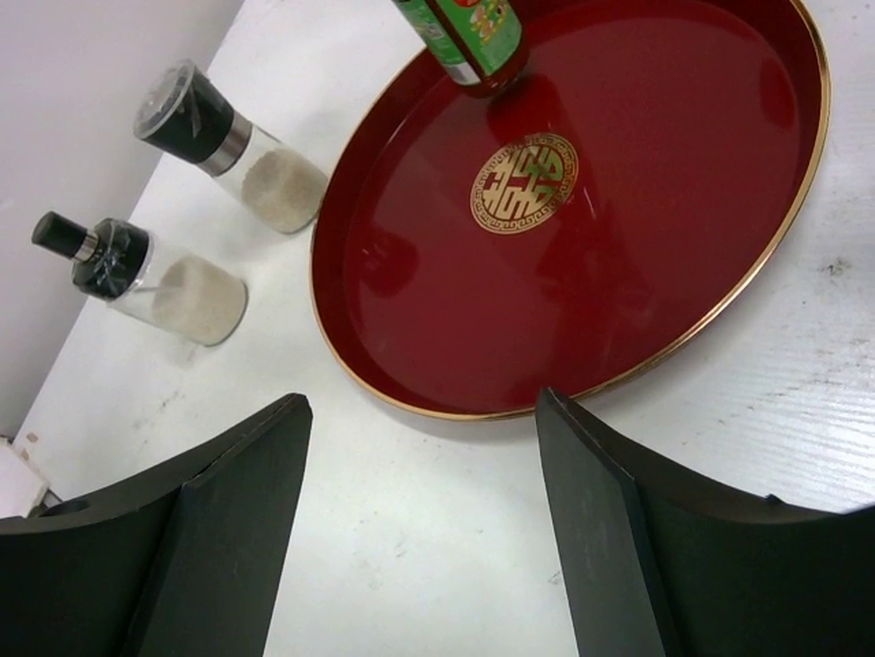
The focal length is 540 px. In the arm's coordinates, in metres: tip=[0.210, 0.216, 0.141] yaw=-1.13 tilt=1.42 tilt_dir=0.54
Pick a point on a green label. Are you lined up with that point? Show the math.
Green label: at (465, 34)
Where the gripper would land if lowered straight down: (581, 489)
Gap right in the image ≈ -0.003 m
Gap up in the image ≈ 0.238 m
Image right, in the arm's axes = (cos(yaw), sin(yaw)) = (cos(-1.13), sin(-1.13)) = (0.427, -0.904)
Image up, in the arm's axes = (-sin(yaw), cos(yaw)) = (0.904, 0.427)
Move = gap right · image right + gap up · image up = -0.003 · (0.427, -0.904) + 0.238 · (0.904, 0.427) = (0.214, 0.104) m
Goal = tip + move = (0.210, 0.216) + (0.214, 0.104) = (0.424, 0.320) m
Distance to move = √(0.214² + 0.104²) = 0.238 m
Lined up (within 0.02 m)? 0.238 ≥ 0.02, so no
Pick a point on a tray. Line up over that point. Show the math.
Tray: at (410, 274)
Where the gripper would land if lowered straight down: (581, 489)
Gap right in the image ≈ -0.088 m
Gap up in the image ≈ 0.147 m
Image right, in the arm's axes = (cos(yaw), sin(yaw)) = (cos(-1.13), sin(-1.13)) = (0.427, -0.904)
Image up, in the arm's axes = (-sin(yaw), cos(yaw)) = (0.904, 0.427)
Move = gap right · image right + gap up · image up = -0.088 · (0.427, -0.904) + 0.147 · (0.904, 0.427) = (0.095, 0.142) m
Goal = tip + move = (0.210, 0.216) + (0.095, 0.142) = (0.305, 0.358) m
Distance to move = √(0.095² + 0.142²) = 0.171 m
Lined up before moving (within 0.02 m)? 0.171 ≥ 0.02, so no
